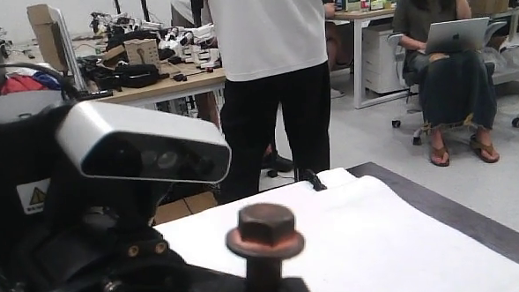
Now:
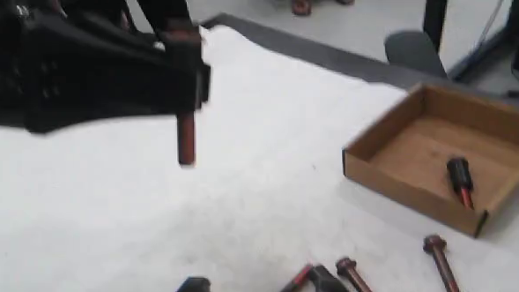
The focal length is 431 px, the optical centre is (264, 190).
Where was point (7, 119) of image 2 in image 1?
moved
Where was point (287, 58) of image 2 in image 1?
[440, 225]
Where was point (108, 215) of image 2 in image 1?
out of view
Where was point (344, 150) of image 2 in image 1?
out of view
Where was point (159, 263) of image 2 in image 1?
out of view
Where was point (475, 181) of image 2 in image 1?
out of view
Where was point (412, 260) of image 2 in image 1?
out of view
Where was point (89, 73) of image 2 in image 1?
moved
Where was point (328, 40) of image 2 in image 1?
[467, 195]
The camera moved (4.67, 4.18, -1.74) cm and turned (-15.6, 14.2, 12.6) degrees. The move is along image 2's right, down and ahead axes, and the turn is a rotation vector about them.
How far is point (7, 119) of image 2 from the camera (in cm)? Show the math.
Same point in image 1: it moved, so can't triangulate
Depth by eye: about 19.6 cm
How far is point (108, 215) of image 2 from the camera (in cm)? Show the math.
Same point in image 1: out of view, so can't triangulate
Depth by eye: about 49.3 cm
